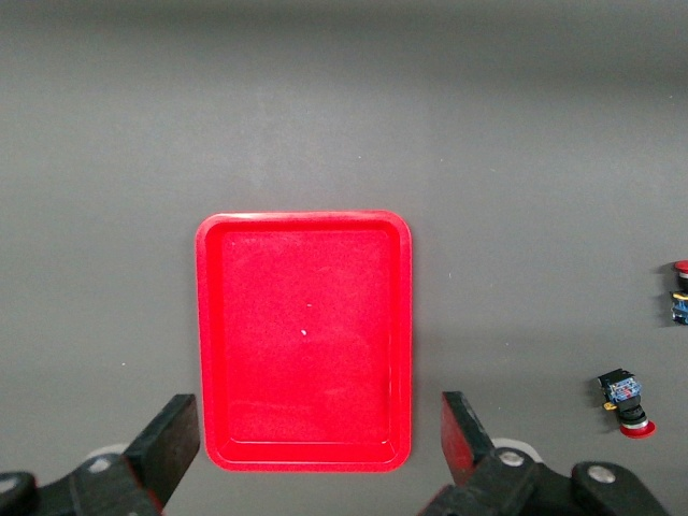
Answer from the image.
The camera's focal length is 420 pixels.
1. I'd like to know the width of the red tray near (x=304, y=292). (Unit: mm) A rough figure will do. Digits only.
269
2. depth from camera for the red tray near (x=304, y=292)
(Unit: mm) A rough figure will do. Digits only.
540
